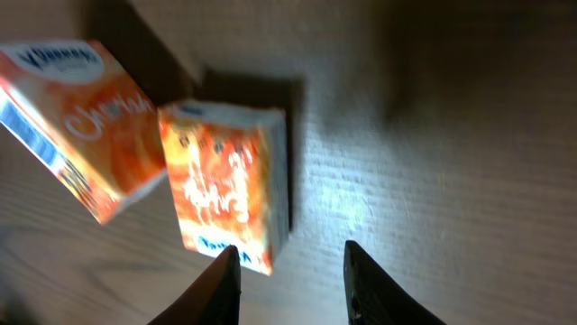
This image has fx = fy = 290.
### what sideways move puts the gripper in line with the orange Kleenex packet at <78, 112>? Roughly is fine.
3 inches left

### To line the hand up with the barcode, how far left or right, and how far up or down? Roughly is fine.
4 inches left and 1 inch up

### Tell me how far into the scene the orange Kleenex packet at <78, 112> sits, measured from the camera. Roughly is fine.
approx. 4 inches

